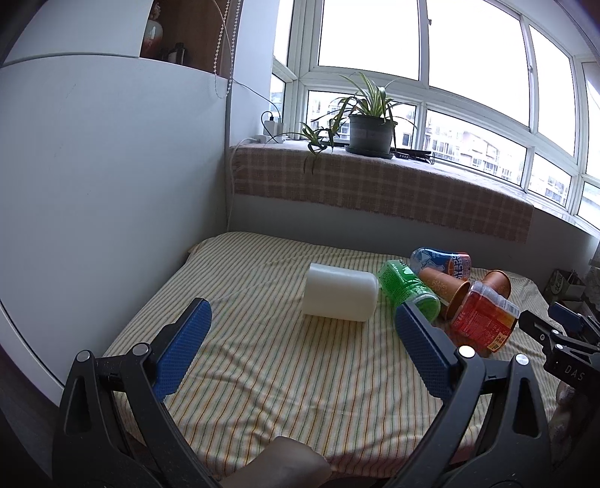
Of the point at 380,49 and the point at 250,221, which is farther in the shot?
the point at 380,49

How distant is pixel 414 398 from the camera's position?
0.192 m

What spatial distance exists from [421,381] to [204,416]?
0.247 m

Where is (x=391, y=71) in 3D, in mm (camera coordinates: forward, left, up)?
(964, -502, 927)

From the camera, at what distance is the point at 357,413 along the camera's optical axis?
0.181 m

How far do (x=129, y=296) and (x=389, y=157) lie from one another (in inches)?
28.06

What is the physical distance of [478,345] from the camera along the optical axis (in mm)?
236

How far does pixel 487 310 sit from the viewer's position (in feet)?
0.744

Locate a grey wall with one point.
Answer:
(93, 210)

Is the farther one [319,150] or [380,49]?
[380,49]

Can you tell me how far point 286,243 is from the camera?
0.507m

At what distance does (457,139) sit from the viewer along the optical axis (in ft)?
3.430

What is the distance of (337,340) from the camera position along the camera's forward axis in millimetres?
278

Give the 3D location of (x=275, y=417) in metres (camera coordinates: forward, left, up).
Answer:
(0.174, 0.025, -0.173)

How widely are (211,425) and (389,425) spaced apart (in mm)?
176

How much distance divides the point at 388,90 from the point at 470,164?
26.35 inches

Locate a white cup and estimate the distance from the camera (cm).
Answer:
(339, 297), 28.3 cm

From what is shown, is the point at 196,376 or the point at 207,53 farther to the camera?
the point at 207,53

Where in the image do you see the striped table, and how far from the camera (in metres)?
(284,372), 0.230 metres

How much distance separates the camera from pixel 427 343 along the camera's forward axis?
74mm
